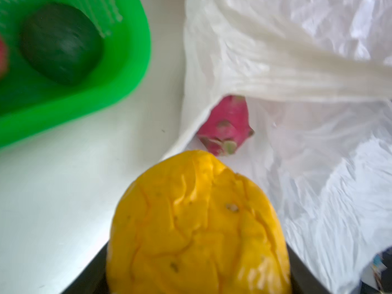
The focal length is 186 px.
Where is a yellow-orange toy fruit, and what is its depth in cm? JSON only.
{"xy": [198, 226], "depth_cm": 6.0}
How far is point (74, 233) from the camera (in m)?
0.199
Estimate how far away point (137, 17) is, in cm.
17.0
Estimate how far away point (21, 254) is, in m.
0.173
